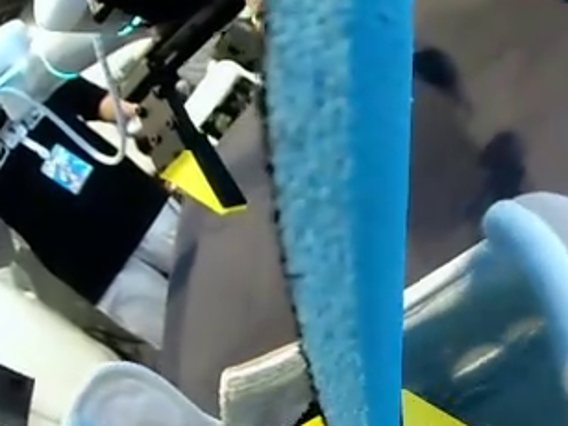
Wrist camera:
What's the distance to point x=567, y=86 from the camera position, in inches? No need to be exact. Just the number. Answer: 8
Point x=84, y=389 or point x=287, y=325, farther from camera? Answer: point x=287, y=325
How far back from the lens is point x=483, y=108, in inches? No need to be exact. Just the number. Answer: 10
